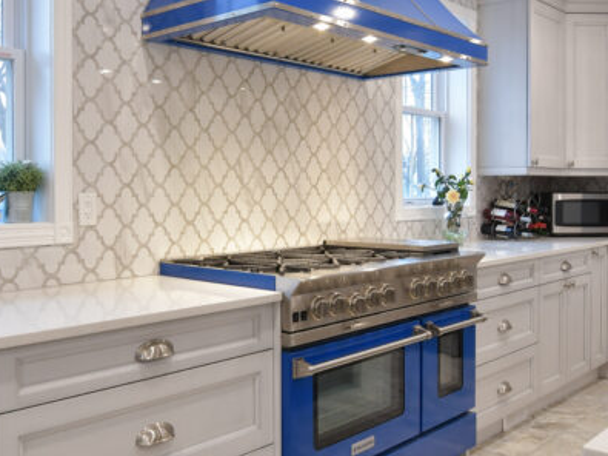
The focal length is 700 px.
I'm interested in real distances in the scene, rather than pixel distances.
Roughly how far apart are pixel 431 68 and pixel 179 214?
146 cm

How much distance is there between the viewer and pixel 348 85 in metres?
3.63

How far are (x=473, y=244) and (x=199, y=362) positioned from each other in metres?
2.64

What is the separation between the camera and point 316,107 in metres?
3.43

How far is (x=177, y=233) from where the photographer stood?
9.10 feet

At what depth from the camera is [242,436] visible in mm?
2192

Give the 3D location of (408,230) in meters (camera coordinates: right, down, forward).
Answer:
(0.61, 0.01, 4.09)

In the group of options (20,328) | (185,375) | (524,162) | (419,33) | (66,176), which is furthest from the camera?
(524,162)

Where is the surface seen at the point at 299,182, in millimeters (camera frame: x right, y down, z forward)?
(-24, -220, 3337)

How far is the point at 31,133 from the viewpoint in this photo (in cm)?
244

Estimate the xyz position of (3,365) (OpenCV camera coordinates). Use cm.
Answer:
(-70, 32, 162)

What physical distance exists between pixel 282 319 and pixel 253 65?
131cm

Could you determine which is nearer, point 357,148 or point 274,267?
point 274,267

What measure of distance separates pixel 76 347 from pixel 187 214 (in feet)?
3.67

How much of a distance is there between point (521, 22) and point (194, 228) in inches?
108

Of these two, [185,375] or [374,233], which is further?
[374,233]

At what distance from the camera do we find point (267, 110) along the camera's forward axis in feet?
10.3

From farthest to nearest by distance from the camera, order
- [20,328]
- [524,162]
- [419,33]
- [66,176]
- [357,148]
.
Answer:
[524,162], [357,148], [419,33], [66,176], [20,328]

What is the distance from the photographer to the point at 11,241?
7.48ft

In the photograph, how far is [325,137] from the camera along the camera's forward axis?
349 cm

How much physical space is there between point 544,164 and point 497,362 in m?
1.62

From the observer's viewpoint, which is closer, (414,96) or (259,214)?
(259,214)

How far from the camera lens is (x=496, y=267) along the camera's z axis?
3444 millimetres
